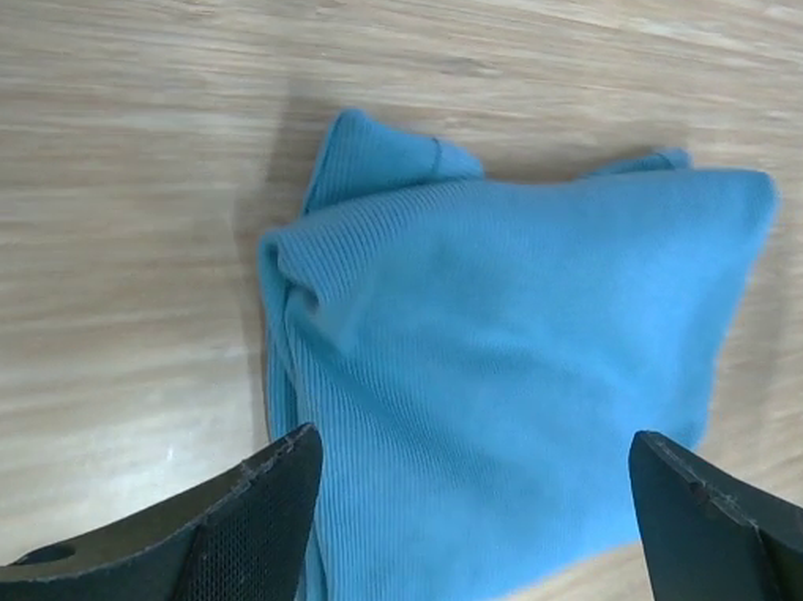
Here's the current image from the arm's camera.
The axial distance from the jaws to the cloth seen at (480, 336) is 4.9 centimetres.
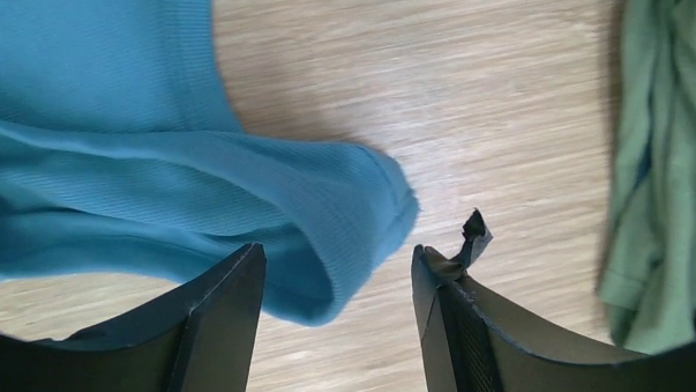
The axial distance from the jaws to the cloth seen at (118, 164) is 5.3 centimetres.
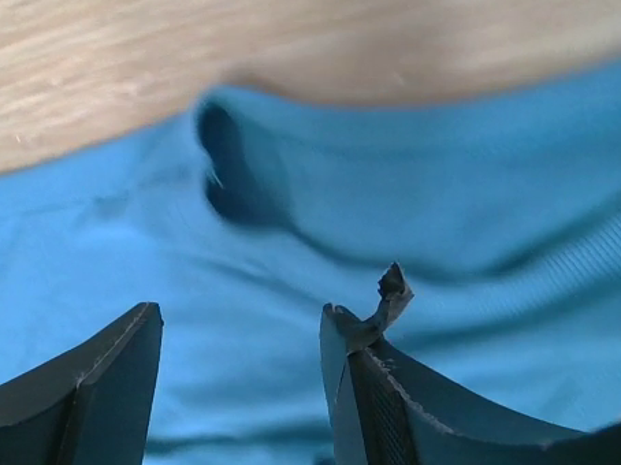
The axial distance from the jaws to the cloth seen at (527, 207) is 3.5 centimetres.
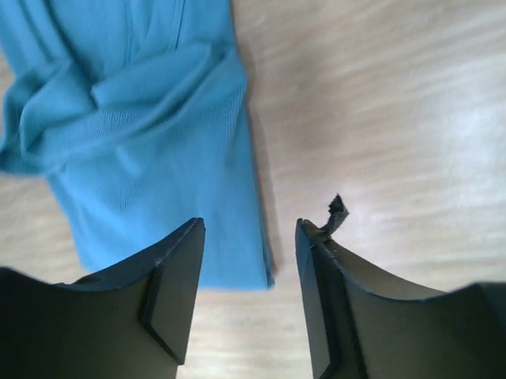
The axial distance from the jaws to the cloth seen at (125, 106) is 7.7 centimetres.
